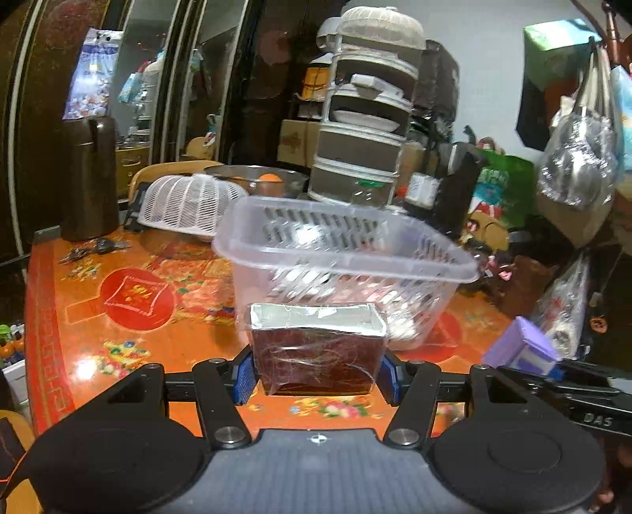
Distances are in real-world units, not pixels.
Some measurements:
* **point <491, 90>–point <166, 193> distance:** 1.451 m
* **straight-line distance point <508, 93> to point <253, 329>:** 1.544 m
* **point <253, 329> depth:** 0.118 m
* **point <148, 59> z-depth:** 1.652 m
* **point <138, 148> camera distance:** 1.146 m
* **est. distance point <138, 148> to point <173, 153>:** 0.299 m
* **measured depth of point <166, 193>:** 0.440 m
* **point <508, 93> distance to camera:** 0.950 m
